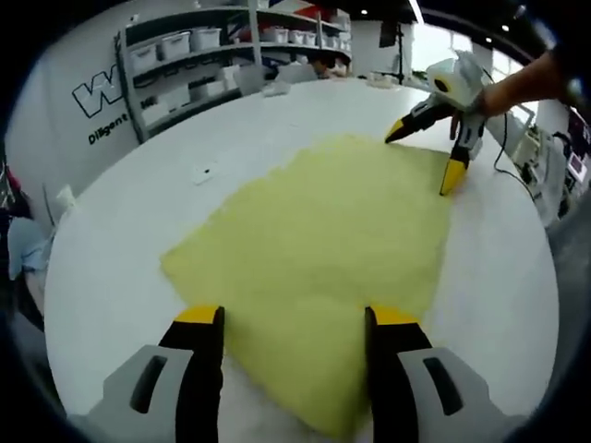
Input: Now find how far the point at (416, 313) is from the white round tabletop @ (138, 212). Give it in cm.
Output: 36.2 centimetres
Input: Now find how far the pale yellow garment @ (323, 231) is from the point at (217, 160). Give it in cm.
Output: 24.2 centimetres
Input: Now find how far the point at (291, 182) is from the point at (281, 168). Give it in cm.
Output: 4.3 centimetres
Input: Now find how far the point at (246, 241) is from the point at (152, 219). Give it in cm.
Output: 16.0 centimetres
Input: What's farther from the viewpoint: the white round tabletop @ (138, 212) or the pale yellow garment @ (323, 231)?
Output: the white round tabletop
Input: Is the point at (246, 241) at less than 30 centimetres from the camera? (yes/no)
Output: yes
